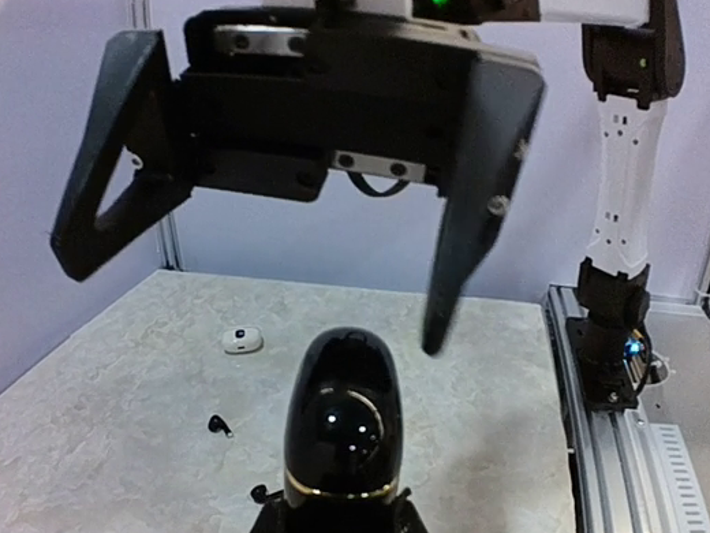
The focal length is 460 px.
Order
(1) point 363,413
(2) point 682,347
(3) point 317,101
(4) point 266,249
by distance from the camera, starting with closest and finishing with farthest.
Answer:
(1) point 363,413 → (3) point 317,101 → (2) point 682,347 → (4) point 266,249

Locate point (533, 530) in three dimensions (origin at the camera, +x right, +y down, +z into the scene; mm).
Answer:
(156, 225, 336)

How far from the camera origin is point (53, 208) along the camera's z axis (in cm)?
60.4

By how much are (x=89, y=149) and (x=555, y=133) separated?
2.253ft

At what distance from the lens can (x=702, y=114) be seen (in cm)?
56.3

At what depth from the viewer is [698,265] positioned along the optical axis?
2.146ft

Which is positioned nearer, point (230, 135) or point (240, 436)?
point (230, 135)

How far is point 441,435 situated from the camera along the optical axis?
1.495 feet

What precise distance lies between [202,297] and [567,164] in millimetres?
627

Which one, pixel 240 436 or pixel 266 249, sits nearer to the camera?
pixel 240 436

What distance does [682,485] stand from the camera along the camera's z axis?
0.350m

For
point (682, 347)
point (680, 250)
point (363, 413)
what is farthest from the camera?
point (680, 250)

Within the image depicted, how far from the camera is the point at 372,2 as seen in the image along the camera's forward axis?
0.445 feet

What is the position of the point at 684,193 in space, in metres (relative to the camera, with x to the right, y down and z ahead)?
(0.535, -0.122, 0.620)

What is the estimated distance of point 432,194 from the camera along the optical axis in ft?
2.422

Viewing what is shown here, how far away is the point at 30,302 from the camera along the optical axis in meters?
0.568

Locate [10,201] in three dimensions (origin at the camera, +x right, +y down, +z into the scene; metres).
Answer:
(-0.478, -0.095, 0.521)

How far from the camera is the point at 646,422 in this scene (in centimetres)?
43.7

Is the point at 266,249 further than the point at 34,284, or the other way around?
the point at 266,249

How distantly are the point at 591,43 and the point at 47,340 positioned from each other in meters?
0.804

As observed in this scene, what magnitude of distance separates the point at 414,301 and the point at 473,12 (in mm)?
544

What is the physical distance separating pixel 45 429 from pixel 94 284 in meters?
0.317

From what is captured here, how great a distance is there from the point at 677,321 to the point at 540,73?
0.714 meters
